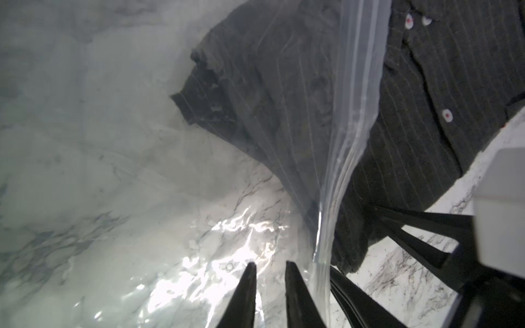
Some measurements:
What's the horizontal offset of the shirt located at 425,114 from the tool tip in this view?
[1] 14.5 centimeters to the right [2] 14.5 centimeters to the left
1
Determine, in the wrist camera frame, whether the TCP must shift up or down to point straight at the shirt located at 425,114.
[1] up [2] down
1
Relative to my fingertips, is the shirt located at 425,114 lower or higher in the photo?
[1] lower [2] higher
2
